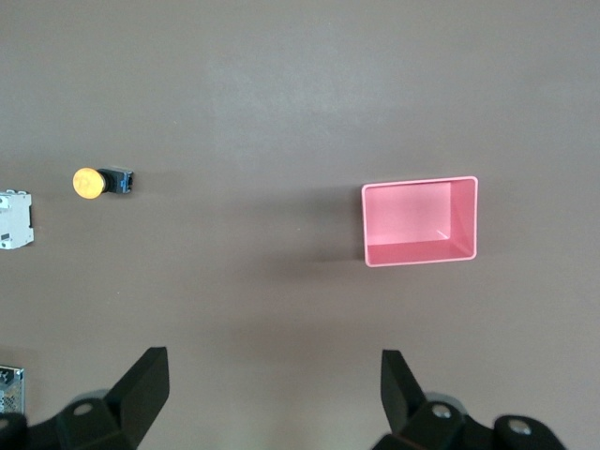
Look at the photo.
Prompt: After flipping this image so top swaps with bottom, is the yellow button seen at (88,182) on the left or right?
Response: Left.

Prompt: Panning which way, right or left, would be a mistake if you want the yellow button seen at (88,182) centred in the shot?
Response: Right.

